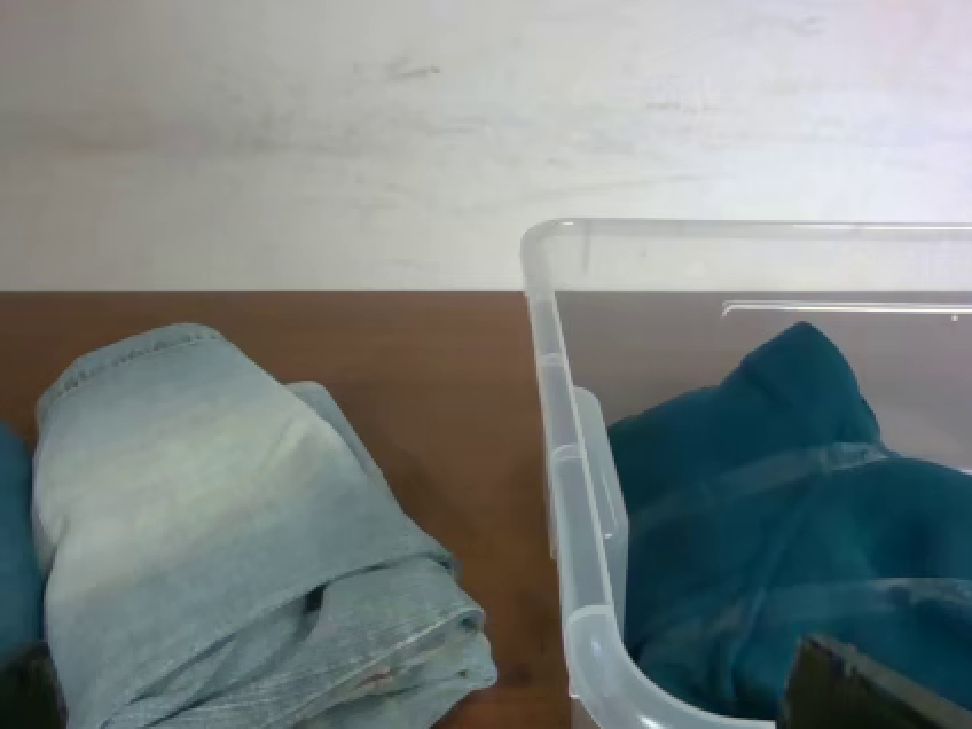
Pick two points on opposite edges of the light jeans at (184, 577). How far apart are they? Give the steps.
True span ≈ 15.1 cm
Endpoints: (47, 596), (438, 544)
Span in pixels = √((438 − 47)² + (596 − 544)²) = 394 px
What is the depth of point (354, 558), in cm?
27.5
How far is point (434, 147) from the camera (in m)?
0.565
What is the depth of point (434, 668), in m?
0.270
